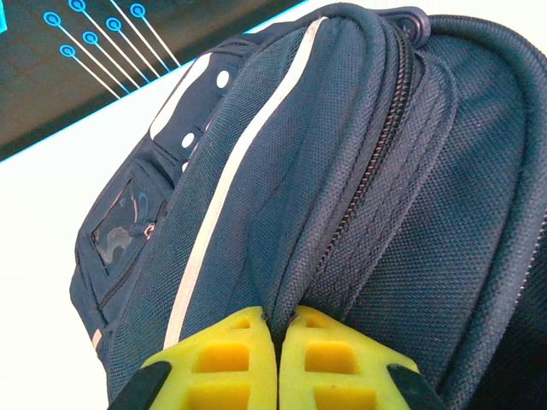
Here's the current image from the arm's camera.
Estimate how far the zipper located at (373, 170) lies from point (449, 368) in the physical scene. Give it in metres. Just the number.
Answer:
0.05
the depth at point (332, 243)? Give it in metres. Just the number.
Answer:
0.09
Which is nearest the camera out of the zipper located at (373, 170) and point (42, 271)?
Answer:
zipper located at (373, 170)
